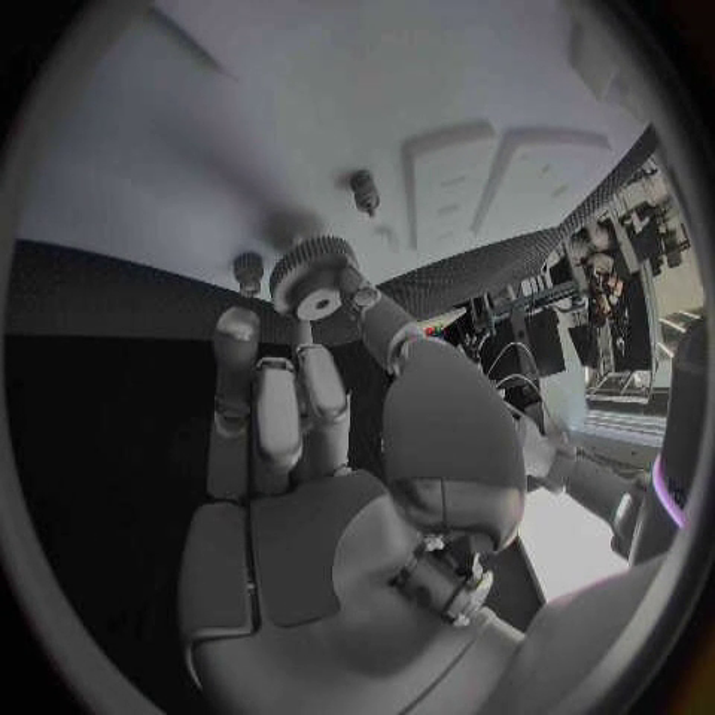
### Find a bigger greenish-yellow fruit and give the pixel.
I can't spot any bigger greenish-yellow fruit.

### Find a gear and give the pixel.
315,276

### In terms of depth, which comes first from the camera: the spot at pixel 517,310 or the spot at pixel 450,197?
I'd say the spot at pixel 450,197.

